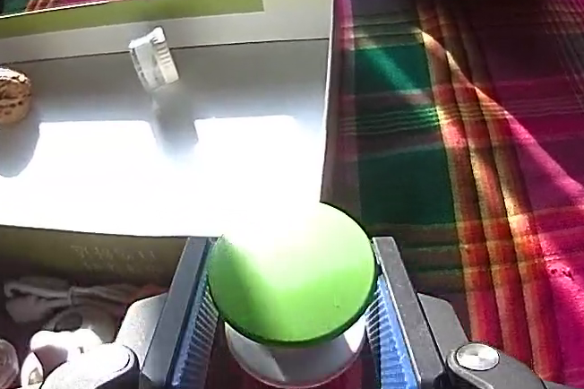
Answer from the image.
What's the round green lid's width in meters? 0.033 meters.
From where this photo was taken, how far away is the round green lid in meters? 0.103 meters.
